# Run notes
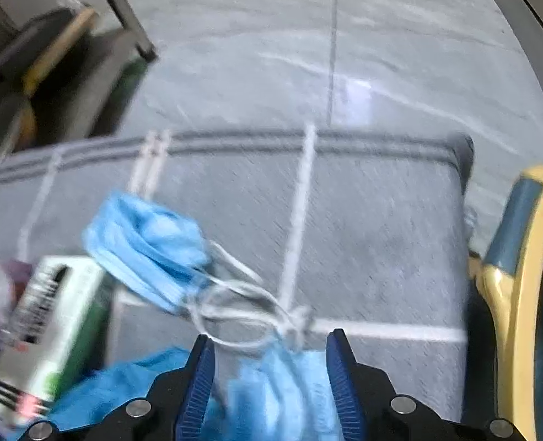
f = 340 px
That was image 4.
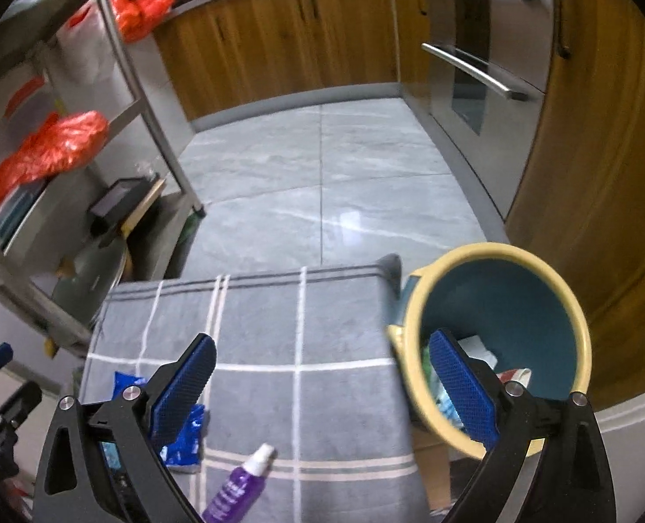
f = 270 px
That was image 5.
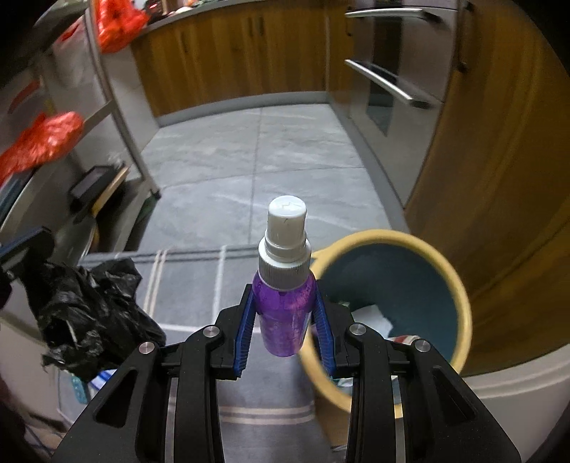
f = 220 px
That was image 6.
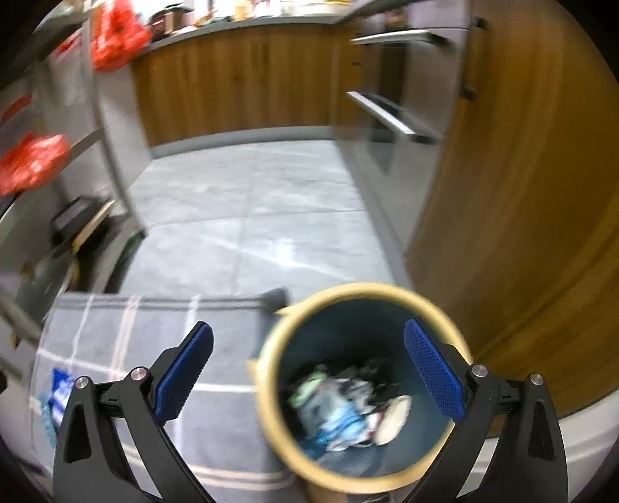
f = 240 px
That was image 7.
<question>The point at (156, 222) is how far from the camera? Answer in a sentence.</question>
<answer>I'd estimate 81.9 centimetres.</answer>
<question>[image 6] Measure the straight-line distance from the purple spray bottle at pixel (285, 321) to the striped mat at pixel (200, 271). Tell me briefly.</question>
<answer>Around 26.2 centimetres, point to point.</answer>
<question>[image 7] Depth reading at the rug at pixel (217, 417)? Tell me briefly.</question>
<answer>21.6 centimetres, roughly.</answer>
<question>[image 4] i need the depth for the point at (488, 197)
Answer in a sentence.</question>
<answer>Its depth is about 42.8 centimetres.</answer>
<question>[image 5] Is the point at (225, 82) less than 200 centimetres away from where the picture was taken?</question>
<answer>Yes</answer>
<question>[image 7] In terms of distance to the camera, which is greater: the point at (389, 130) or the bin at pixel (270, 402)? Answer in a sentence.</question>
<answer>The point at (389, 130), it's more distant.</answer>
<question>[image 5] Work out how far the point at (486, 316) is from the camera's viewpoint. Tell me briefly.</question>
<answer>Approximately 38.5 centimetres.</answer>
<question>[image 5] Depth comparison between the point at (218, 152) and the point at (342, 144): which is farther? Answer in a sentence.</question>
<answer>The point at (218, 152) is the more distant one.</answer>
